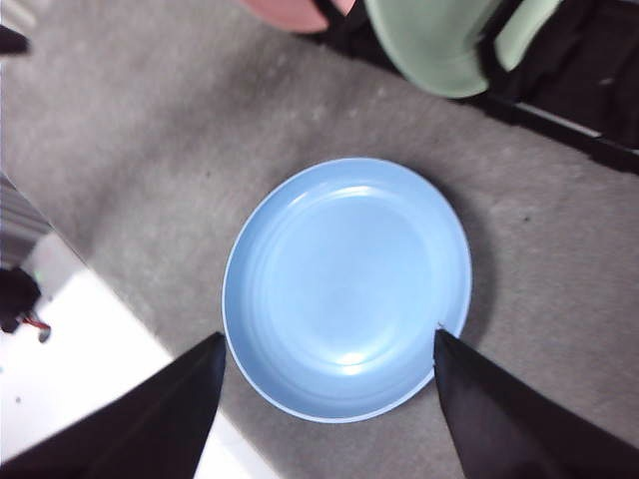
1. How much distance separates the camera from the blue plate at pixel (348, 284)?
Looks like 35 centimetres.
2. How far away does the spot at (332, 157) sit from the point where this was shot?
40 centimetres, roughly.
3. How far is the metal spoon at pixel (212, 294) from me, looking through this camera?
I don't see a metal spoon.
